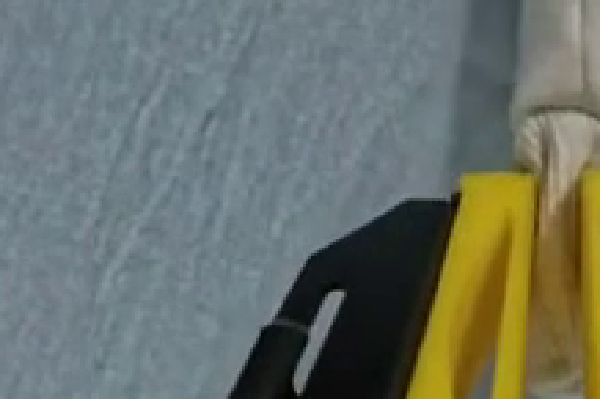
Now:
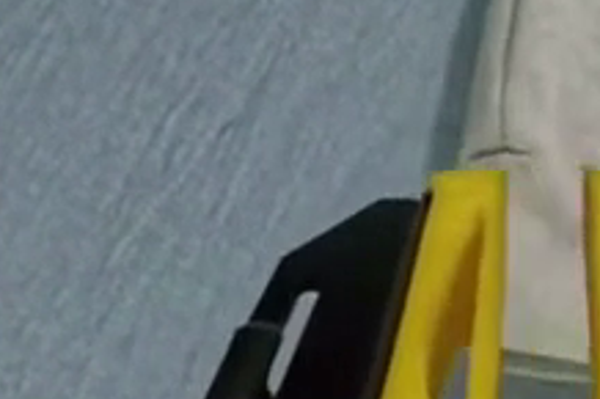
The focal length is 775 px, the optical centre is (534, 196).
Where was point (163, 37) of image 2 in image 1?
[123, 17]
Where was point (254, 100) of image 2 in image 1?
[238, 78]
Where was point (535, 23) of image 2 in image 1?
out of view
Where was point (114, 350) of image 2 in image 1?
[119, 398]
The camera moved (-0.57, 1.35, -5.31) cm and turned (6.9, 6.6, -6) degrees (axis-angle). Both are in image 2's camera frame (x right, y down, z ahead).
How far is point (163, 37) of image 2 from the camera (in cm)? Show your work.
In image 1: (123, 17)
Lens distortion: too large to triangulate
Depth by eye ≈ 22.8 cm
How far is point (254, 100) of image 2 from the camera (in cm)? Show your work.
In image 1: (238, 78)
Lens distortion: too large to triangulate
Depth by eye ≈ 23.0 cm
